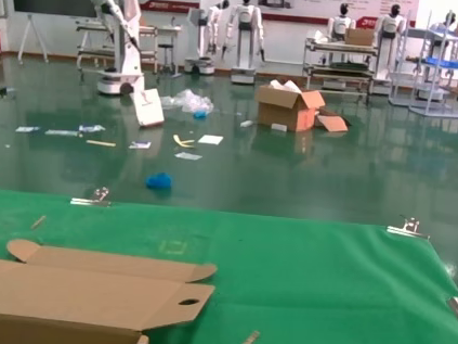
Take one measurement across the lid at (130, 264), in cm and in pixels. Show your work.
Actual size ≈ 29.6 cm
Endpoints: (8, 249), (210, 275)
Size in pixels = sqrt((210 - 8)^2 + (275 - 249)^2) = 204 px
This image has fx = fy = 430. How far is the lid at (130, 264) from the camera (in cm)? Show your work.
Distance from the camera = focal length * actual size / size in pixels = 430 * 29.6 / 204 = 62.4 cm
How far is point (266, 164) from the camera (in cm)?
343.9
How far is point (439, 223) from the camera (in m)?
2.78
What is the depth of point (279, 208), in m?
2.71
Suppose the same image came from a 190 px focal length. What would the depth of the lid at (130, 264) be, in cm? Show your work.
Distance from the camera = focal length * actual size / size in pixels = 190 * 29.6 / 204 = 27.6 cm
